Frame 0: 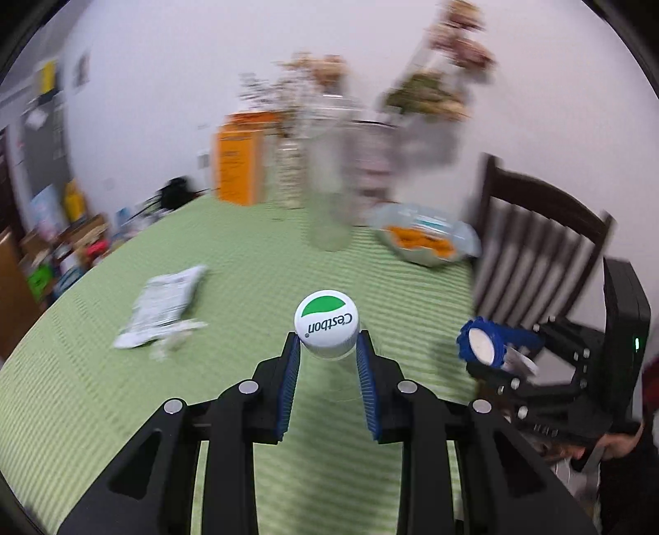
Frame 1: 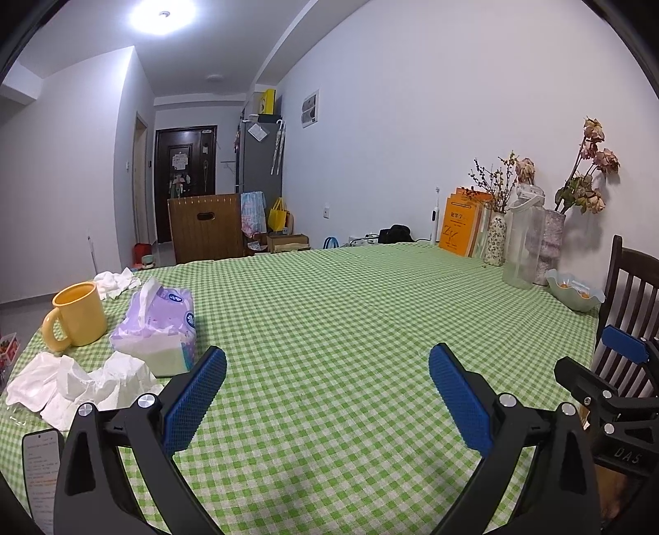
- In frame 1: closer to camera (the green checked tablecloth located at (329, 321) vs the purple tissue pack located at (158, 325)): The purple tissue pack
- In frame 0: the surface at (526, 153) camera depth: 42.5 cm
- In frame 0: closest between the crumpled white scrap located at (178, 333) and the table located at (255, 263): The crumpled white scrap
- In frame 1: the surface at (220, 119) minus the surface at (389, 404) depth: 351.0 cm
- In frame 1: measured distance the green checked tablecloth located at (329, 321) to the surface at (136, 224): 354.6 cm
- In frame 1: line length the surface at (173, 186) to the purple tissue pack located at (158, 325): 472.6 cm
